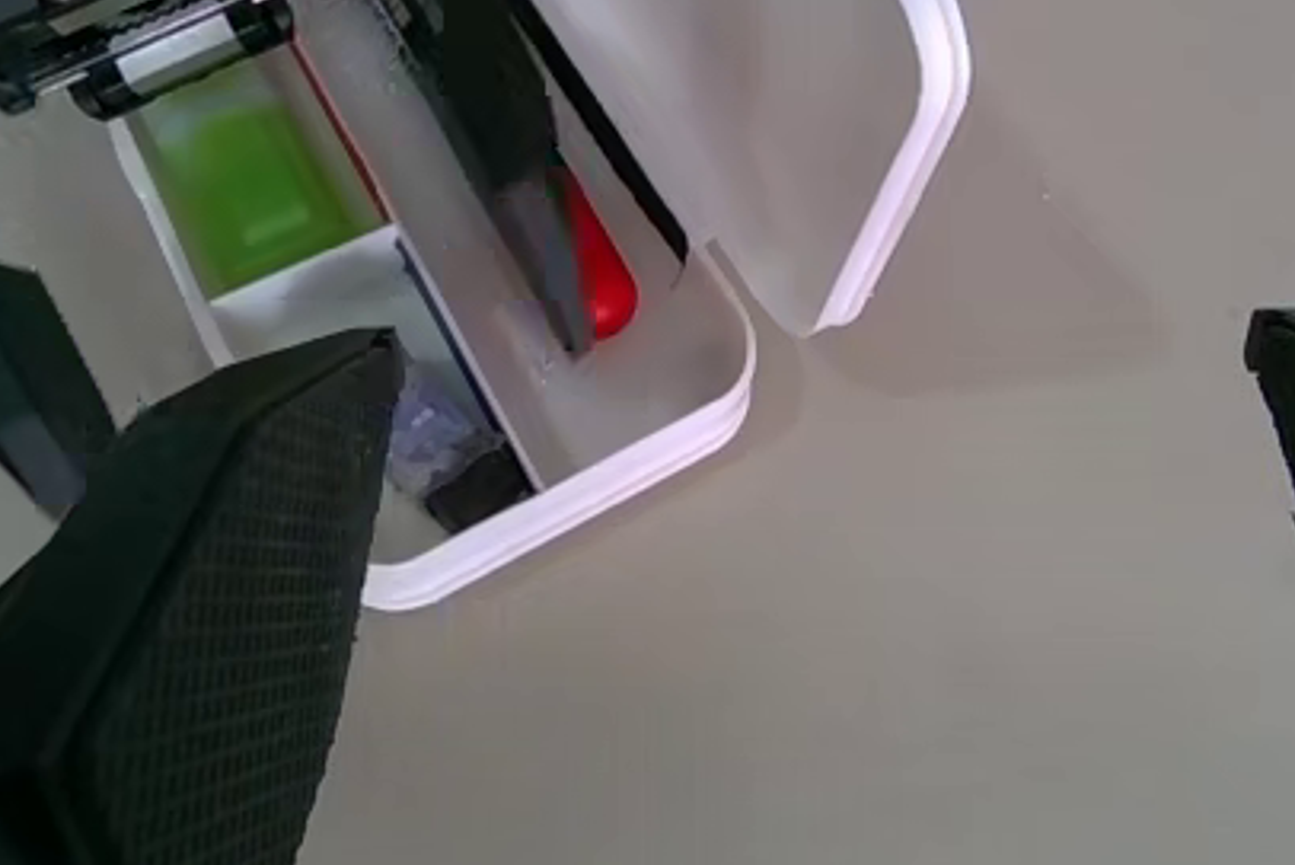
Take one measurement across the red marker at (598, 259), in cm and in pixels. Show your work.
Physical size ~ 3.3 cm
Edge pixels: (569, 169), (621, 327)
Size in the image = sqrt((621 - 569)**2 + (327 - 169)**2) = 166 px
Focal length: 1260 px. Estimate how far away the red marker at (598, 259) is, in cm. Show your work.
Depth = focal length * physical size / size in the image = 1260 * 3.3 / 166 = 25.0 cm
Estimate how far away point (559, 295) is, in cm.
22.9
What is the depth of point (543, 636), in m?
0.221
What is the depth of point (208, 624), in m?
0.066
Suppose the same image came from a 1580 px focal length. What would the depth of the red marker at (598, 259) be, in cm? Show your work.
Depth = focal length * physical size / size in the image = 1580 * 3.3 / 166 = 31.4 cm
